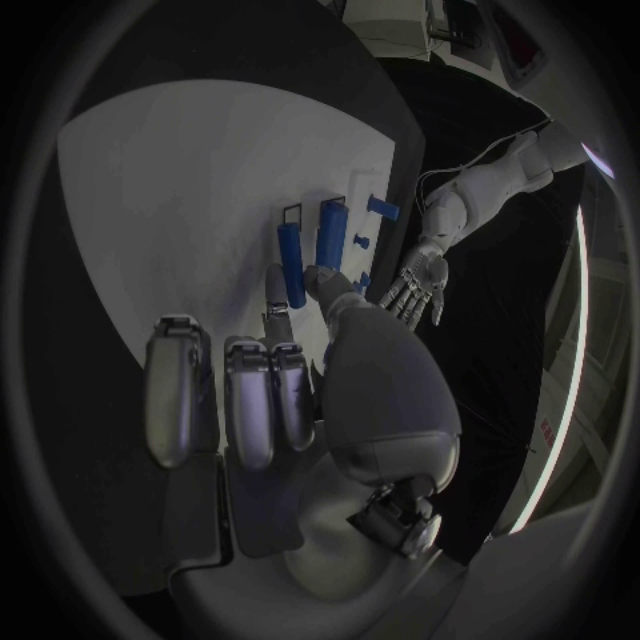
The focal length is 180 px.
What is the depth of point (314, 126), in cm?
11.3
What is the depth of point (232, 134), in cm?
7.4
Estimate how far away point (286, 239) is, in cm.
11.4
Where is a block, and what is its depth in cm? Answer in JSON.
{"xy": [330, 231], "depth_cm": 14.5}
